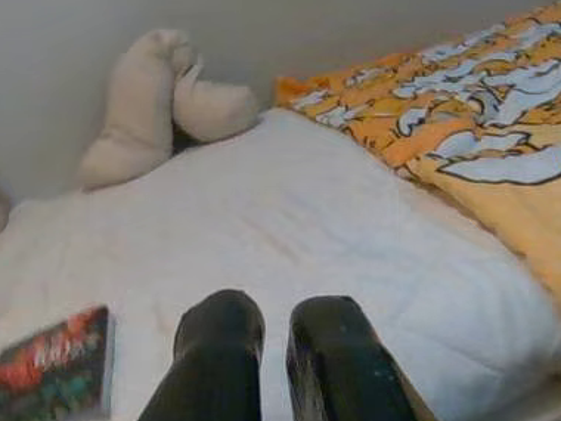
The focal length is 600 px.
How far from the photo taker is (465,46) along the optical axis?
4.775 feet

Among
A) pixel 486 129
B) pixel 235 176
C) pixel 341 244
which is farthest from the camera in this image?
pixel 235 176

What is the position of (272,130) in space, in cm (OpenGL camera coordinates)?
(-1.8, 16.8, -130.9)

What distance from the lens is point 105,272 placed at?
0.817 meters

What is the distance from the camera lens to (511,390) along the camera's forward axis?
1.619 ft

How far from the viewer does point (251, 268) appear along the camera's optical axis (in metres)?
0.697

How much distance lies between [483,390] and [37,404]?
0.401 metres

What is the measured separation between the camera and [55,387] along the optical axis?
560mm

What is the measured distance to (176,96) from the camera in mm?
1421

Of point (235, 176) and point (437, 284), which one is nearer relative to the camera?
point (437, 284)

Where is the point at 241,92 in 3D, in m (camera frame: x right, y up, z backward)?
(-0.092, 0.272, -1.429)

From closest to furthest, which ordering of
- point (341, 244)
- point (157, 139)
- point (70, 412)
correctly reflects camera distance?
point (70, 412) < point (341, 244) < point (157, 139)

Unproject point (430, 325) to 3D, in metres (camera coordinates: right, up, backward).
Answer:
(0.128, -0.099, -0.521)

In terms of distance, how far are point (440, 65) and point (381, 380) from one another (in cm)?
133.1

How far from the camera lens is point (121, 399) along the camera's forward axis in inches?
20.79

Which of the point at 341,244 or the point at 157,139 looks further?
the point at 157,139

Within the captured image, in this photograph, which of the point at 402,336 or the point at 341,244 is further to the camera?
the point at 341,244

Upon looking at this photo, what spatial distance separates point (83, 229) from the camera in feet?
3.479

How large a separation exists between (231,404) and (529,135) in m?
0.777

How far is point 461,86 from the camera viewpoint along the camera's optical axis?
109.3 centimetres

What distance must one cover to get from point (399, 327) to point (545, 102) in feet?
1.632

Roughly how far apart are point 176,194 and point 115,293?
36.3 cm

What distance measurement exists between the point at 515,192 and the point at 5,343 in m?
0.597
